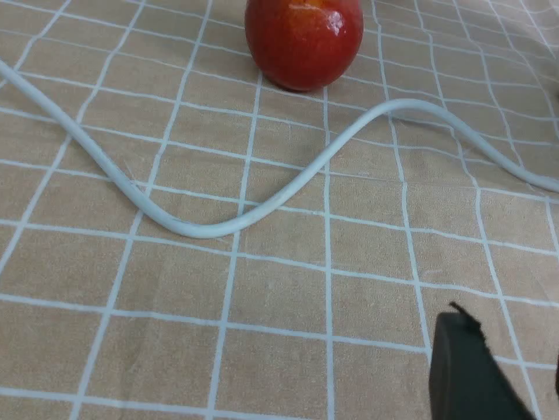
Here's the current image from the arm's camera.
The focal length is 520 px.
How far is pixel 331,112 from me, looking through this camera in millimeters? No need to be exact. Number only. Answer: 363
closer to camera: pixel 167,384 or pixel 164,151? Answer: pixel 167,384
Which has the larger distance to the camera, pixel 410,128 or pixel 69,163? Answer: pixel 410,128
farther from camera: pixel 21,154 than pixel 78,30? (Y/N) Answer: N
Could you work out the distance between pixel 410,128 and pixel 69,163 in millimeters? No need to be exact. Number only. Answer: 227
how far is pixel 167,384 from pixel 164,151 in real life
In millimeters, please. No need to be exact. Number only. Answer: 135
